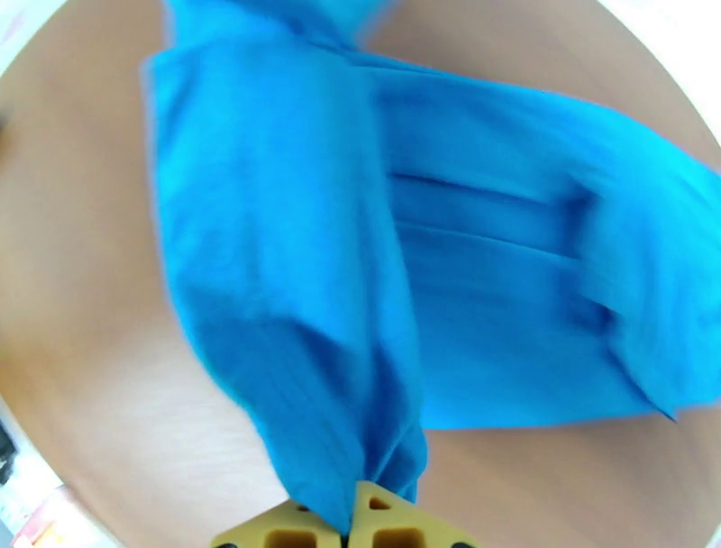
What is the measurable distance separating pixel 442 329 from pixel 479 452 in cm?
8.2

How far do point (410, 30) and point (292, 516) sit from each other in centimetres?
29.0

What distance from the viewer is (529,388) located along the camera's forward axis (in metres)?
0.210

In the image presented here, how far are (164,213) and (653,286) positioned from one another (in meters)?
0.345

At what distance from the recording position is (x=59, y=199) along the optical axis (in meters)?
0.202

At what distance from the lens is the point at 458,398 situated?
0.683 feet

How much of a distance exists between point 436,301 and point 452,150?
91 millimetres

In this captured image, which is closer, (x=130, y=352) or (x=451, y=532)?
(x=451, y=532)

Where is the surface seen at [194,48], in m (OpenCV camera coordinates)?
(-0.107, -0.172, 0.196)

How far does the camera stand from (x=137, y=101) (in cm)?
20.8

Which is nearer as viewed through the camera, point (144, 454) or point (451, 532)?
point (451, 532)

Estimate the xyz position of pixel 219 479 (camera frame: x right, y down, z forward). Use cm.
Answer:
(-8.0, 10.9, 20.3)

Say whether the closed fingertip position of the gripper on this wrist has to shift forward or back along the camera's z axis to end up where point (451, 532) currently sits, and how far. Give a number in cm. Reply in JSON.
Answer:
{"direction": "back", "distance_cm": 2.5}

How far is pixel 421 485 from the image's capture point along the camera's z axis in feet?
0.686

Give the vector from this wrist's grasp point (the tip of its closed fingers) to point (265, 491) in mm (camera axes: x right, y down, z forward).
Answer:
(-54, 66, 114)

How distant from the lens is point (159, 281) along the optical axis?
0.205m

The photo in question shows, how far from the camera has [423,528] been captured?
0.218 feet

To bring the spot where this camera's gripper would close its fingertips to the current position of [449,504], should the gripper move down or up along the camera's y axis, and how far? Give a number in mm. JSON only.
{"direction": "down", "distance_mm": 80}

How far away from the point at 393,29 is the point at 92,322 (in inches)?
11.37

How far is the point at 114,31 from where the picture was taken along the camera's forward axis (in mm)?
208

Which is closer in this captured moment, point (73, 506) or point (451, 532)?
point (451, 532)

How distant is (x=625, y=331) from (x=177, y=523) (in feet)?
1.097

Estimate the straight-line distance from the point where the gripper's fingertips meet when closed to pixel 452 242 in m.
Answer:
0.156

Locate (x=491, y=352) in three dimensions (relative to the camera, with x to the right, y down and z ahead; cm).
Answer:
(8.2, 3.0, 20.9)

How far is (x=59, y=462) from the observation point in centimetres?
19.5
